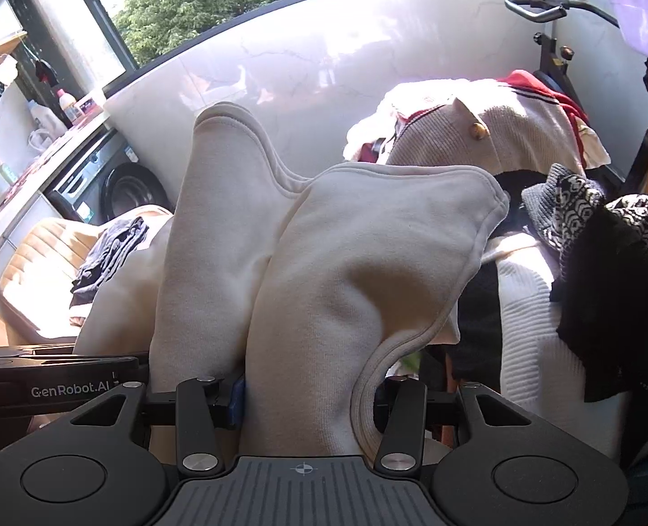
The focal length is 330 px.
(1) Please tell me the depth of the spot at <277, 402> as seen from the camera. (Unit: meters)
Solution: Approx. 0.093 meters.
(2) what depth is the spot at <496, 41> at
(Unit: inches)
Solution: Approx. 48.2 inches.
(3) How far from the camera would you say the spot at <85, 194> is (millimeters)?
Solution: Approx. 1159 millimeters.
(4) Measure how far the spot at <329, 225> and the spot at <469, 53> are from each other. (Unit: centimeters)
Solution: Approx. 169.1 centimeters.
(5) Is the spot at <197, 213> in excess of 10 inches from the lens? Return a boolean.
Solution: False
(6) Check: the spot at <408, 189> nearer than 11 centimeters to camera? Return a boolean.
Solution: False
